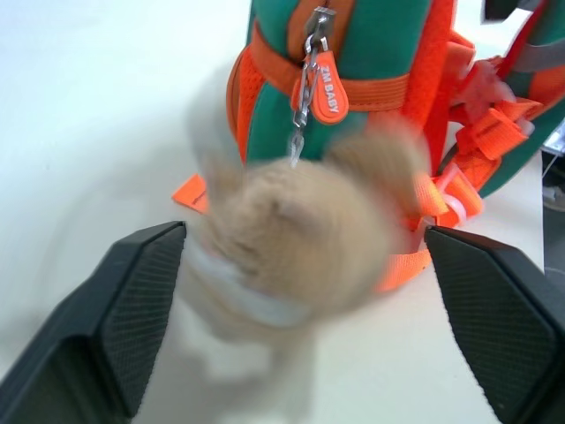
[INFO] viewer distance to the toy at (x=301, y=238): 10 cm.
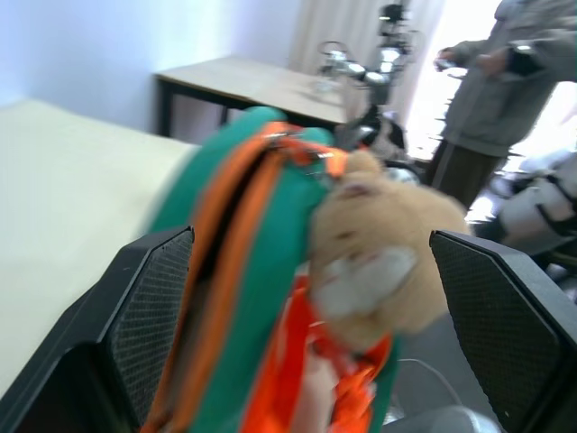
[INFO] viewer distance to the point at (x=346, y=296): 17 cm.
